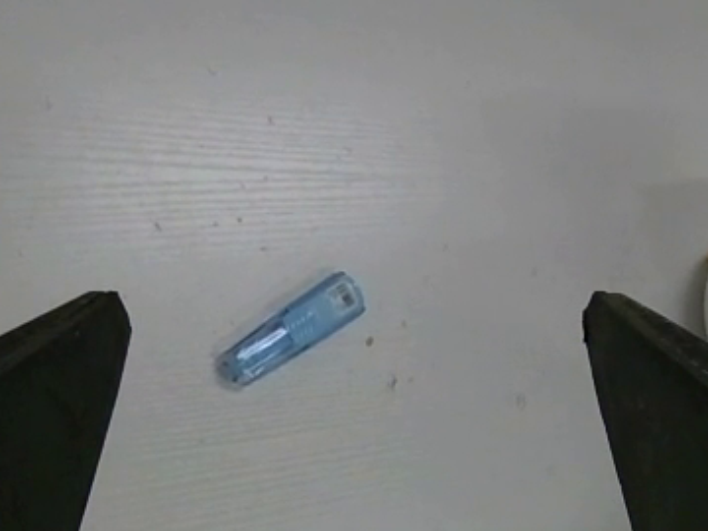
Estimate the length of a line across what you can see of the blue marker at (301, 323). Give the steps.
True size ≈ 8.7 cm
Edge pixels: (221, 377), (359, 285)
Size in the image = √((359 - 221)² + (377 - 285)²) = 166 px
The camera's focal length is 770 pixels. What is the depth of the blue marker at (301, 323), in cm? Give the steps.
Distance from the camera = focal length × true size / size in the image = 770 × 8.7 / 166 = 40.4 cm
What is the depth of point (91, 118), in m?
0.385
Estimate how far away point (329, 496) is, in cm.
39.9
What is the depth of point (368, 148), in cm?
45.9
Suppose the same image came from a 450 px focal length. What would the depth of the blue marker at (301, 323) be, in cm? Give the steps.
Distance from the camera = focal length × true size / size in the image = 450 × 8.7 / 166 = 23.6 cm
